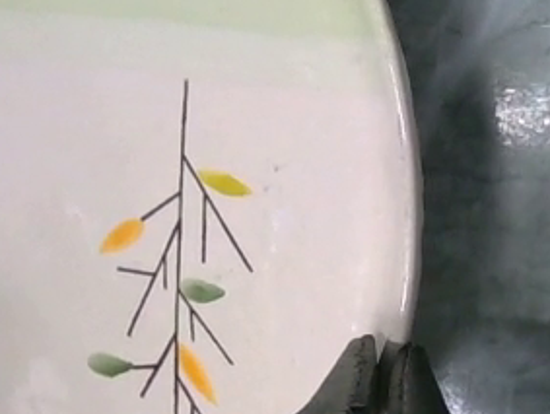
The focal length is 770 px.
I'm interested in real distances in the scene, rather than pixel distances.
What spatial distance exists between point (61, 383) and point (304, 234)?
0.085 meters

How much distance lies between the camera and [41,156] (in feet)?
0.641

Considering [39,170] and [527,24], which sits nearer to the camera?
[527,24]

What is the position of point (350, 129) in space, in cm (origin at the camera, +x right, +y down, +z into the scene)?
(1.5, -1.5, 14.7)

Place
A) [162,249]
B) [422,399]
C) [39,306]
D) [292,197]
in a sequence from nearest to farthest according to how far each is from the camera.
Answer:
[422,399] → [292,197] → [162,249] → [39,306]

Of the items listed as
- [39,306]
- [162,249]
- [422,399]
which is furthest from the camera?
[39,306]

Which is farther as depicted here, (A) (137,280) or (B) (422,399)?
(A) (137,280)

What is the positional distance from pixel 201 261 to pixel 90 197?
34 mm

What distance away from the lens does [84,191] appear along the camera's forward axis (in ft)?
0.620

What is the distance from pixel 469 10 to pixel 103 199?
94 millimetres

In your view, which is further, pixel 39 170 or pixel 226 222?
pixel 39 170

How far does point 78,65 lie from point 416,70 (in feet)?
0.251

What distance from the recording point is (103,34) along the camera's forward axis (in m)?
0.179

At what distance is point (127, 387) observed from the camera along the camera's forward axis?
18.9 centimetres

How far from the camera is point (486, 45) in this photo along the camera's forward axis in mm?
169

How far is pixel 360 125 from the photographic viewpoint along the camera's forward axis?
14.5cm

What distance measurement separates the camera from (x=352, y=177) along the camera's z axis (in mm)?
148

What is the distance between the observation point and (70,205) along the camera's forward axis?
7.56 inches

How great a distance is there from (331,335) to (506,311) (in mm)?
44

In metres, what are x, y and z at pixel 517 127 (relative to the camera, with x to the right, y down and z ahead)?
(0.054, -0.018, 0.167)

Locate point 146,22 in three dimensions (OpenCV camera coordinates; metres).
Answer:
(-0.026, -0.039, 0.171)

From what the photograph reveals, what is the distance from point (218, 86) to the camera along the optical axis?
163mm
